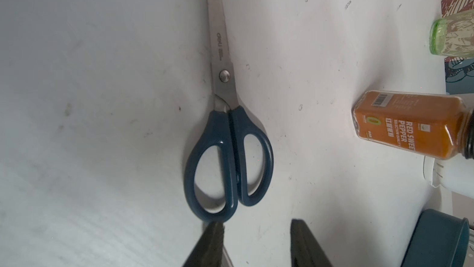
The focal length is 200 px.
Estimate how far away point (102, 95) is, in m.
0.100
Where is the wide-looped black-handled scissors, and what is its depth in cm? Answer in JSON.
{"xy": [230, 124], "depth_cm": 13.7}
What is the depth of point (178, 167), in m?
0.126
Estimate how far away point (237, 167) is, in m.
0.139
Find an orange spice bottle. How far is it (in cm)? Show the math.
Position in the image: (430, 125)
Edge pixels: (417, 152), (432, 95)
Apparent size = √((432 - 417)² + (152 - 95)²) = 59 px
Actual size ≈ 5.2 cm
Depth = focal length · actual size / apparent size = 200 · 5.2 / 59 = 17.6 cm
